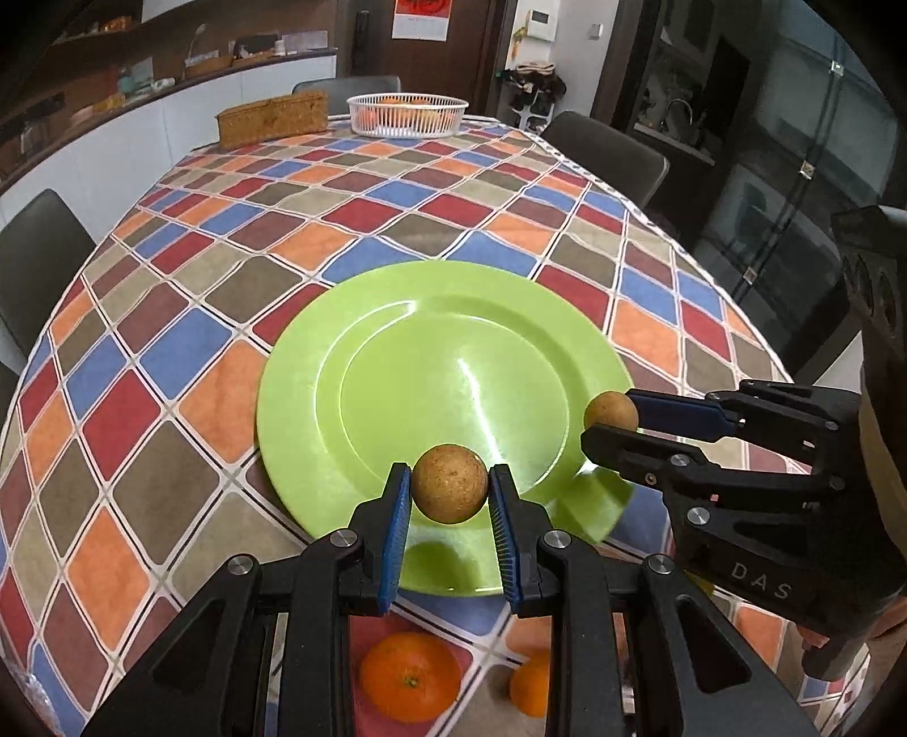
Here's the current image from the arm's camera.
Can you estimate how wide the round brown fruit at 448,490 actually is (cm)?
2.4 cm
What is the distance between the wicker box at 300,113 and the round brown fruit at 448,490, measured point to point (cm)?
81.2 cm
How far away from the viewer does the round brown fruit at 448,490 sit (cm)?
10.4 cm
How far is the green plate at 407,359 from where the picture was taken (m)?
0.210 m
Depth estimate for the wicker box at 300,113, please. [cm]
52.7 cm
